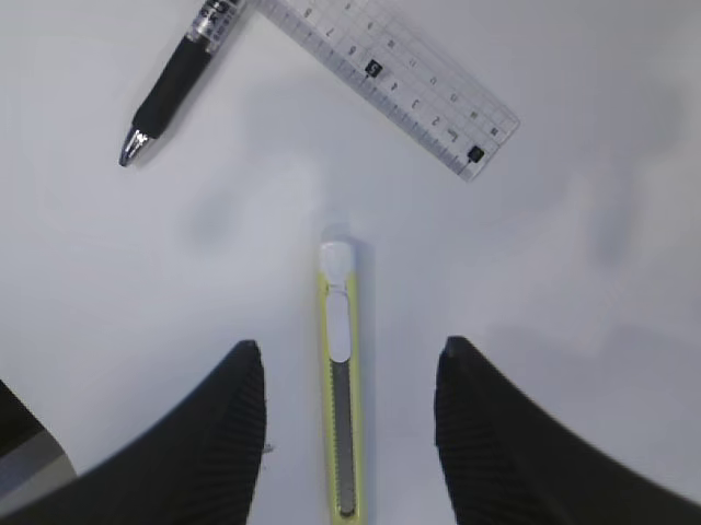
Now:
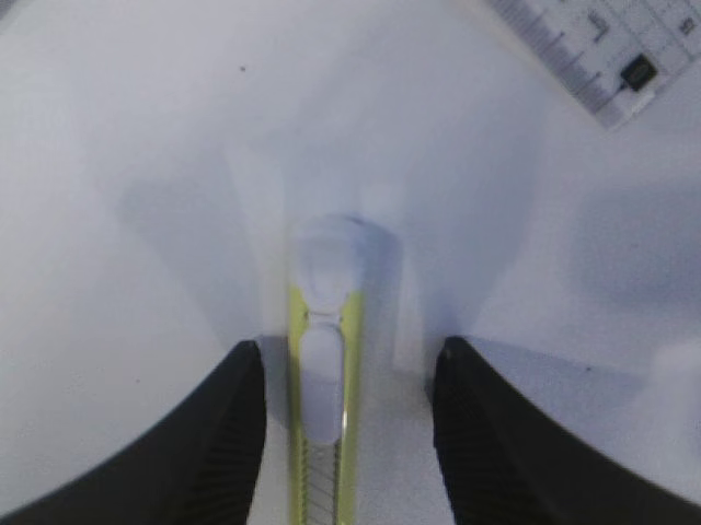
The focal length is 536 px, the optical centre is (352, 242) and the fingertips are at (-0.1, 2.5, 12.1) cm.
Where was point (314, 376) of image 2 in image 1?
[334, 321]
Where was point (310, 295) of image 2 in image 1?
[328, 276]
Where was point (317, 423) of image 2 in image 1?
[337, 349]
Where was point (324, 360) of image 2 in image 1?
[339, 311]
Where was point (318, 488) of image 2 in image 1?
[339, 394]
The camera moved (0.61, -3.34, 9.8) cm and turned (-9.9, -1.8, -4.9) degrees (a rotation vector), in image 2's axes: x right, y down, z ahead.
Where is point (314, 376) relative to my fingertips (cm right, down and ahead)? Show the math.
Same point in image 1: (334, 321)
Lens distortion: small
Corrected for the turn = (334, 321) rotated by (9.9, 1.8, 4.9) degrees = (348, 227)
Parallax in y = 227 - 376 = -149 px
Pixels from centre = 227 - 242 = -15 px
Depth = (focal length * move down - pixels from centre * move ahead) / parallax = (536 * (-3.34) - (-15) * 9.8) / (-149) = (-1790.24 - (-147)) / (-149) = -1643.24 / (-149) = 11.0 cm
Right of the camera = (x - centre x) * depth / focal length = (314 - 352) * 11.0 / 536 = -0.8 cm
Down from the camera = (y - centre y) * depth / focal length = (376 - 242) * 11.0 / 536 = 2.8 cm
Offset = (right, down, depth) - fingertips = (-0.8, 2.8, 11.0) - (-0.1, 2.5, 12.1) = (-0.7, 0.3, -1.1) cm
Between the fingers? yes
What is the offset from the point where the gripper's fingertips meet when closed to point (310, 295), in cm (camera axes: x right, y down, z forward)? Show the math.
Same point in image 1: (328, 276)
Lens distortion: small
Corrected for the turn = (328, 276) rotated by (9.9, 1.8, 4.9) degrees = (346, 182)
Parallax in y = 182 - 295 = -113 px
Pixels from centre = 182 - 242 = -60 px
Depth = (focal length * move down - pixels from centre * move ahead) / parallax = (536 * (-3.34) - (-60) * 9.8) / (-113) = (-1790.24 - (-588)) / (-113) = -1202.24 / (-113) = 10.6 cm
Right of the camera = (x - centre x) * depth / focal length = (310 - 352) * 10.6 / 536 = -0.8 cm
Down from the camera = (y - centre y) * depth / focal length = (295 - 242) * 10.6 / 536 = 1.0 cm
Offset = (right, down, depth) - fingertips = (-0.8, 1.0, 10.6) - (-0.1, 2.5, 12.1) = (-0.7, -1.5, -1.5) cm
Between the fingers? no
